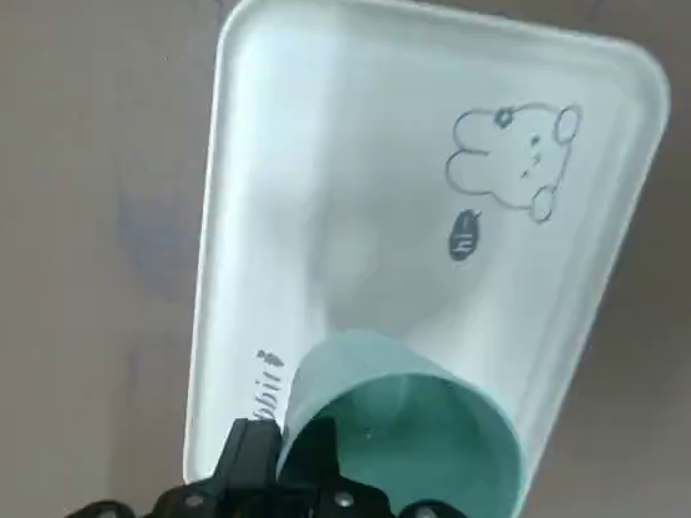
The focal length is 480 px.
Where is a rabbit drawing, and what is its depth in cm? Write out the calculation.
Location: (516, 160)
Edges: (453, 131), (566, 166)
Span in pixels = sqrt((566 - 453)**2 + (166 - 131)**2) = 118 px
True span ~ 6.3 cm
Depth = focal length * true span / span in pixels = 480 * 6.3 / 118 = 25.6 cm
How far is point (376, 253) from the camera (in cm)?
26.8
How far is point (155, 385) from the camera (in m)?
0.298
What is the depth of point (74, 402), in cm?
30.3
